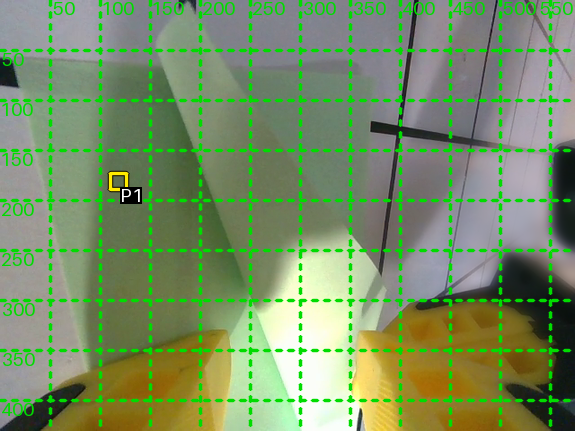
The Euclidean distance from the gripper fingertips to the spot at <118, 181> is 2.3 inches.
